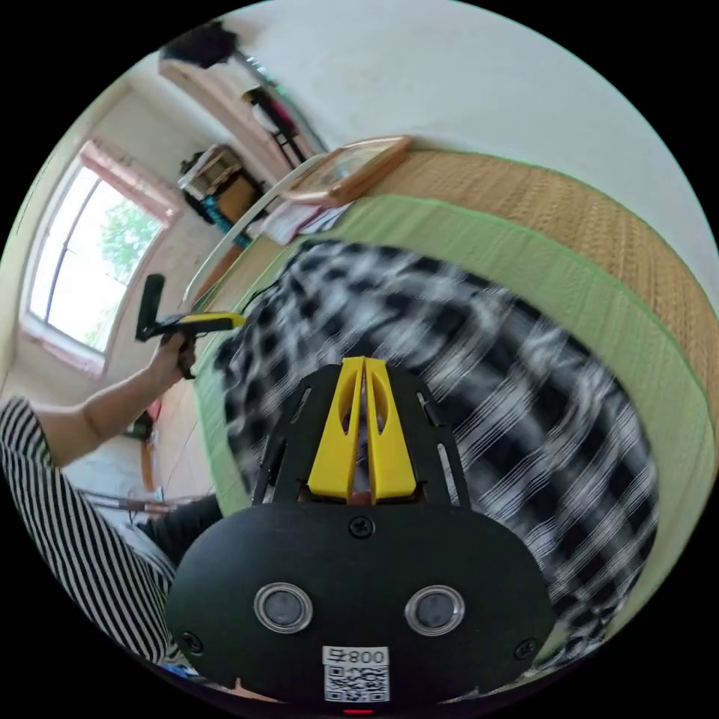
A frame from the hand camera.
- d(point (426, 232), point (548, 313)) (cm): 23.8
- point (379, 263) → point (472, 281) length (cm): 15.5
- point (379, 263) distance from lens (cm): 32.4
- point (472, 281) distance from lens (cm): 24.2
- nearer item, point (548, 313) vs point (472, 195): point (548, 313)
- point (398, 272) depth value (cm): 29.9
